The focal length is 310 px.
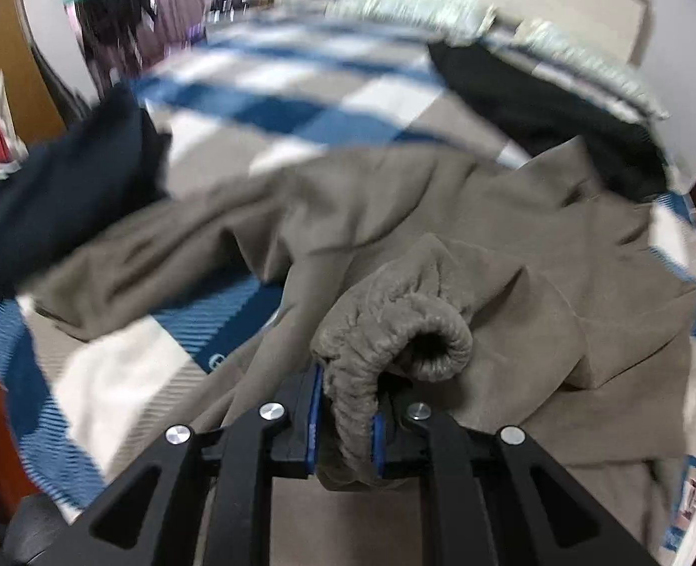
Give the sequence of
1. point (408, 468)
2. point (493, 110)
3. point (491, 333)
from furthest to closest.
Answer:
point (493, 110)
point (491, 333)
point (408, 468)

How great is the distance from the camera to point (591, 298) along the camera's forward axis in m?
0.26

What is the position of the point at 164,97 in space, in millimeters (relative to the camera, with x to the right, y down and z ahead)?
(-467, -470, 573)

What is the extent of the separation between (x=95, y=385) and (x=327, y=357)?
0.29m

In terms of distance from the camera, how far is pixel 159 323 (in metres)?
0.27

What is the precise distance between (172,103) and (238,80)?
17.0 cm

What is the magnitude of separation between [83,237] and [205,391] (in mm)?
286

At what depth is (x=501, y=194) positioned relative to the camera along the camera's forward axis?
332 millimetres

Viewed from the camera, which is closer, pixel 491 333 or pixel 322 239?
pixel 491 333

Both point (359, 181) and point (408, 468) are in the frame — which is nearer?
point (408, 468)

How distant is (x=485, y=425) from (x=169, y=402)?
0.829ft

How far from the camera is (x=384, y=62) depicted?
0.64 metres

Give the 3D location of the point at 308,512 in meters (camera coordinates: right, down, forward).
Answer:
(-0.028, 0.167, 0.177)

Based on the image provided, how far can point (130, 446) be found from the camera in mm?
201

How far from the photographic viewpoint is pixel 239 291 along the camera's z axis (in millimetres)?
296

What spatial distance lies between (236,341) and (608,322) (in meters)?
0.39

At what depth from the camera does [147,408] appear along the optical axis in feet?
0.73

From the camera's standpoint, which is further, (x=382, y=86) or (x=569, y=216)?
(x=382, y=86)

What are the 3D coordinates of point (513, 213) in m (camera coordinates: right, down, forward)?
(0.193, -0.080, 0.315)

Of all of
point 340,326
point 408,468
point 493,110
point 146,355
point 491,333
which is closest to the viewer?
point 408,468

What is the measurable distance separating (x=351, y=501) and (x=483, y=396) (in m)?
0.13

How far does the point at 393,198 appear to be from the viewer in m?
0.30

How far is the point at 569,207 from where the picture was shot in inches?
12.29
